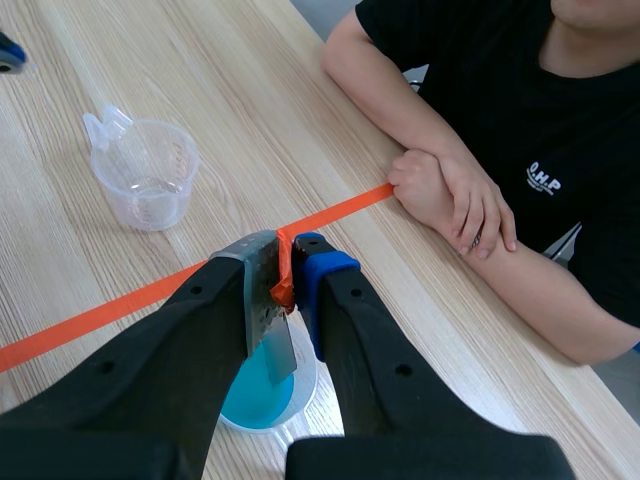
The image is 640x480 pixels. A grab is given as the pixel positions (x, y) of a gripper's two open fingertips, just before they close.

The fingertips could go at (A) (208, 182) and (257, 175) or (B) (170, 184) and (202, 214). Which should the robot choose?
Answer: B

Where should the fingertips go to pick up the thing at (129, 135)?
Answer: [[77, 198], [137, 190]]

